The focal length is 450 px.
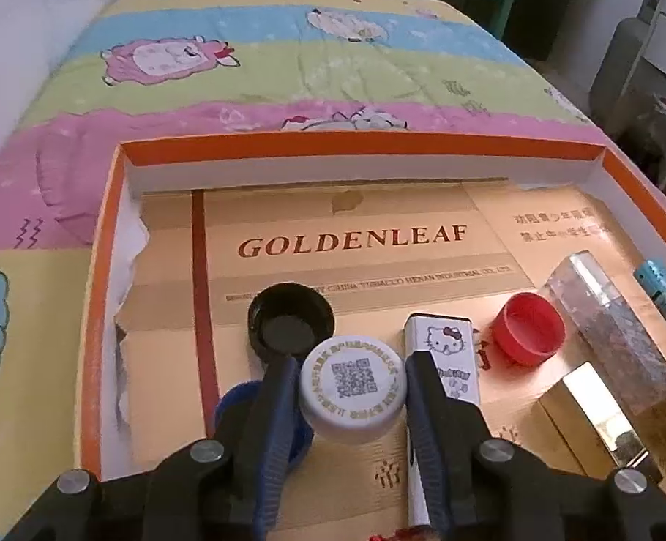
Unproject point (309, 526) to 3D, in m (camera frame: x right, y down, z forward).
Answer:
(-0.008, 0.079, 0.123)

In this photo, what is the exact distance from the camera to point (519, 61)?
456mm

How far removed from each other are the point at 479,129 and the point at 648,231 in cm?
14.4

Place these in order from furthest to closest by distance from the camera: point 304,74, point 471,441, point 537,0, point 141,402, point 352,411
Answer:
1. point 537,0
2. point 304,74
3. point 141,402
4. point 352,411
5. point 471,441

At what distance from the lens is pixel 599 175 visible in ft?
0.868

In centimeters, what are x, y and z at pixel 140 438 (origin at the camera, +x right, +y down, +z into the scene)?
(-6.3, 5.5, 13.1)

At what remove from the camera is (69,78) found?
30.0 cm

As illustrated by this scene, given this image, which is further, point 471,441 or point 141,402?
point 141,402

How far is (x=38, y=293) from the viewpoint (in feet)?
0.543

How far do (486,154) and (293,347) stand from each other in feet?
0.542

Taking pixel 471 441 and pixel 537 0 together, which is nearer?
pixel 471 441

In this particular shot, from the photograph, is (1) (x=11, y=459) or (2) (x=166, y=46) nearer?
(1) (x=11, y=459)

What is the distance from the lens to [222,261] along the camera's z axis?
189mm

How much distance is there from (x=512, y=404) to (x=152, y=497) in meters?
0.137

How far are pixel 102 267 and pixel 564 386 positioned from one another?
0.175 metres

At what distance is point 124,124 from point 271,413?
236 millimetres

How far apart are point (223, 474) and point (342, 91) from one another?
0.966 ft

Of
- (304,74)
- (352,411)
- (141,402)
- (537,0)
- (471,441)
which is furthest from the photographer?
(537,0)

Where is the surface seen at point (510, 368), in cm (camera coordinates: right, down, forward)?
(7.1, 4.0, 16.9)

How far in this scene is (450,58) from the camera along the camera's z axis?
1.339 feet

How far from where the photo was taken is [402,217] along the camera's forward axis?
0.735ft

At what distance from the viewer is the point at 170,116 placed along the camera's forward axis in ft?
0.875

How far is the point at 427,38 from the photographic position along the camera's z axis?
441 mm
